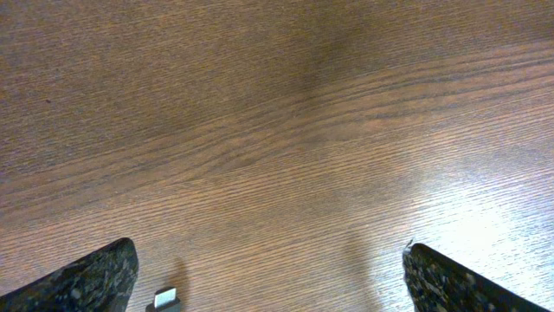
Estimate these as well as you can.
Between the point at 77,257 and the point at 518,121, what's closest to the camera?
the point at 77,257

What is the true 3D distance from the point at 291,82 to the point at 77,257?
189 millimeters

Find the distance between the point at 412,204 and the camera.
209 millimeters

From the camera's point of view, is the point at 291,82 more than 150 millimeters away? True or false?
true

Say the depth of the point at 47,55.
189 millimeters

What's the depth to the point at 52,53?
189 millimeters

